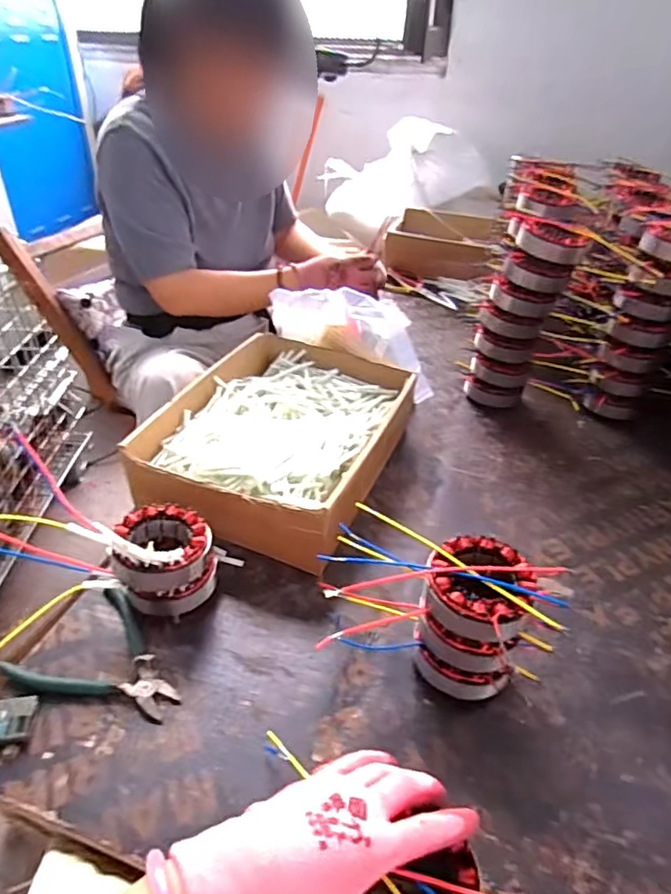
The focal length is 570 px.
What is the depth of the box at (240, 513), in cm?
70.2
